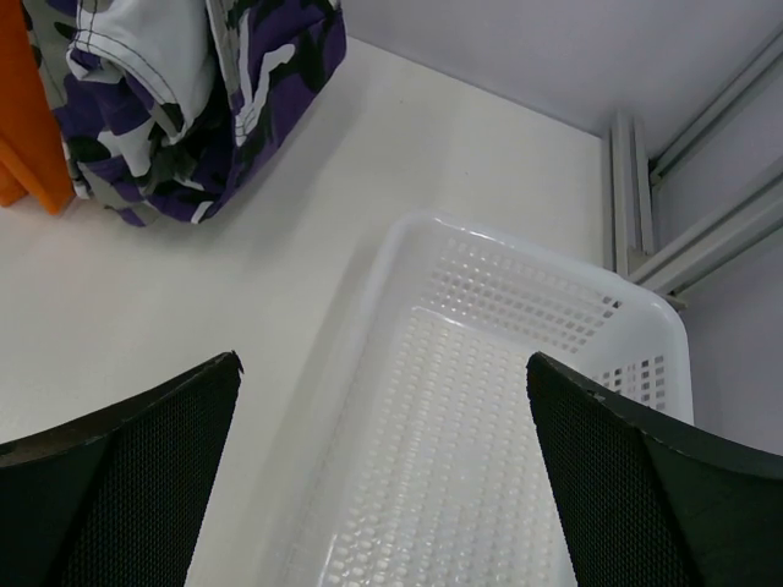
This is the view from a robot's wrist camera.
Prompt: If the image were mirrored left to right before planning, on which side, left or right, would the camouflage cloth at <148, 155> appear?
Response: right

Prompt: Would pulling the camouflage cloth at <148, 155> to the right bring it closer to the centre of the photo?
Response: yes

